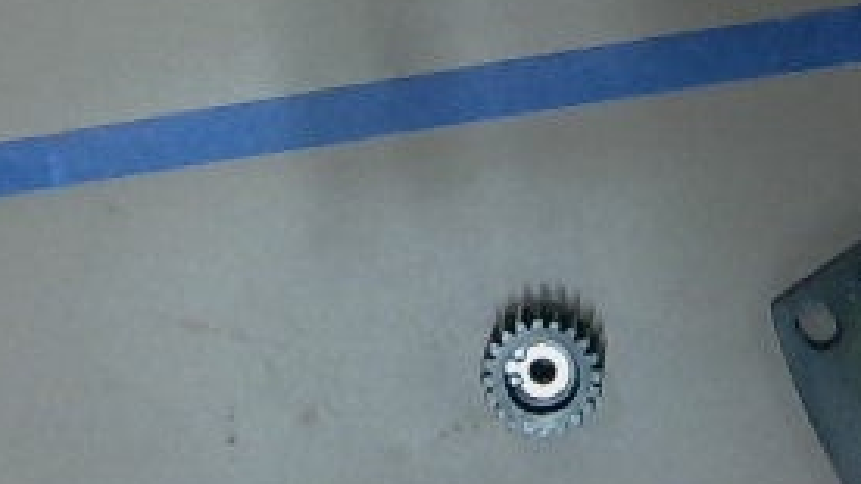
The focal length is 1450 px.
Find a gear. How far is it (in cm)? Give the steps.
Position in the image: (541, 357)
Edge pixels: (542, 298), (542, 435)
Size in pixels = 435 - 298 = 137 px
True size ≈ 2.4 cm
Distance = focal length × true size / size in pixels = 1450 × 2.4 / 137 = 25.4 cm
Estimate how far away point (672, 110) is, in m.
0.258
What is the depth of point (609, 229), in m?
0.260
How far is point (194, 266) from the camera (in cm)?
26.6
